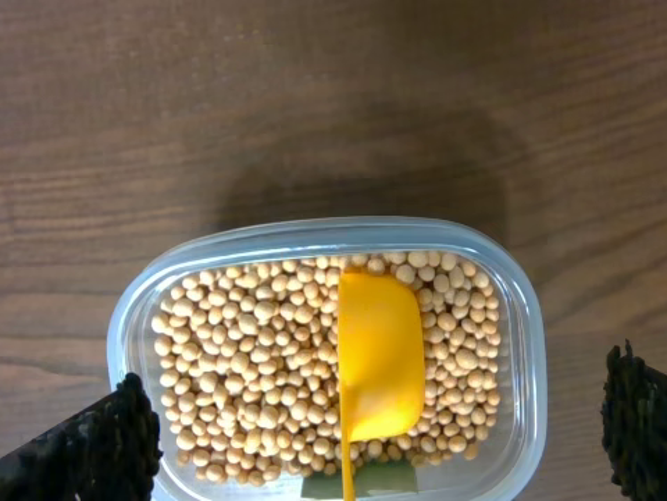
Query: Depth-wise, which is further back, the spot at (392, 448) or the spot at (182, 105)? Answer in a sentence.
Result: I think the spot at (182, 105).
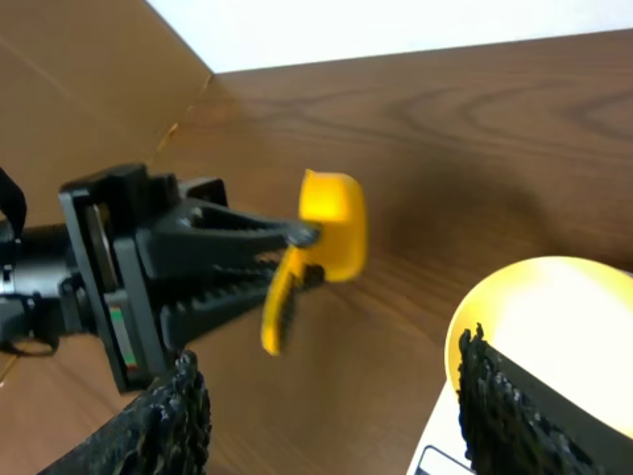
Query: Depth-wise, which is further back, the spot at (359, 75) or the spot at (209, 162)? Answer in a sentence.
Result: I think the spot at (209, 162).
